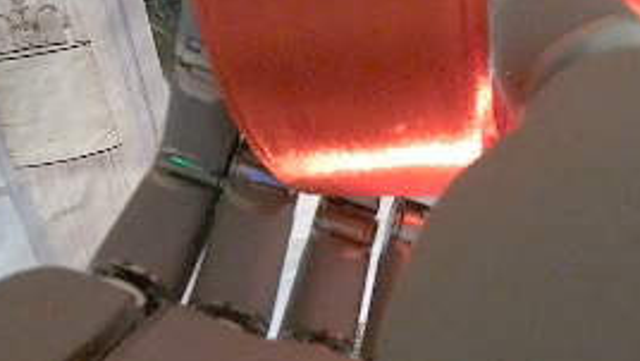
Q: Tell me how far into the scene the surface at <65, 118> sits, measured from the camera. Give it in cm. Just the number.
A: 61.3
Q: what is distance of the surface at <25, 170> to the camera
Give it in cm. Just the number.
A: 62.2
Q: Quick check: how far is the surface at <25, 170> from the surface at <53, 154> in cm? Just the number.
A: 3.6
Q: Tell me if the surface at <17, 13> is beyond 38 centimetres from the camera. Reply YES or NO.
A: YES
Q: Taking depth into account, what's the distance between the surface at <65, 118> and the surface at <17, 13> in cm? Just the number.
A: 10.4
Q: How far apart, point to point, are the surface at <108, 170> and the surface at <156, 32> in cm? Just the number.
A: 15.6
Q: How far away from the viewer does the surface at <108, 170> sit in cm? Just the number.
A: 63.4
Q: What distance is the surface at <146, 68> from the camera at in cm? Just the number.
A: 61.1
